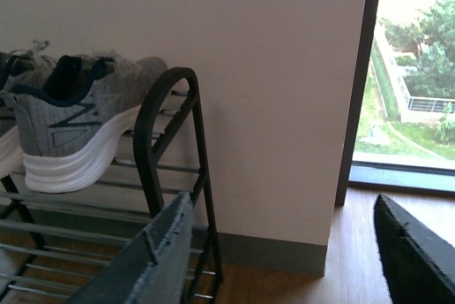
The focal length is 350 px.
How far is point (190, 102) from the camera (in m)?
0.52
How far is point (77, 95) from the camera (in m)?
0.35
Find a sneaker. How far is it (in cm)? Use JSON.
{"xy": [72, 120], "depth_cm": 34.3}
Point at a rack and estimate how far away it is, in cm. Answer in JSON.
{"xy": [47, 243], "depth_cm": 87.7}
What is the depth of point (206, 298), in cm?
77.0
